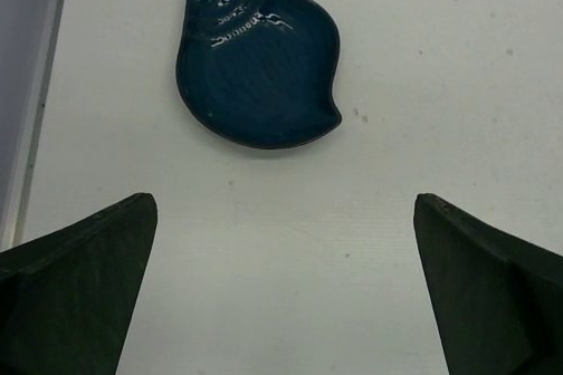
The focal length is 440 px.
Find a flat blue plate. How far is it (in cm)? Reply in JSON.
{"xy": [257, 67], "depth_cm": 39.4}
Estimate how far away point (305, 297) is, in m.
0.374
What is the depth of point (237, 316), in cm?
36.7
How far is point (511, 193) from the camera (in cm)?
41.2
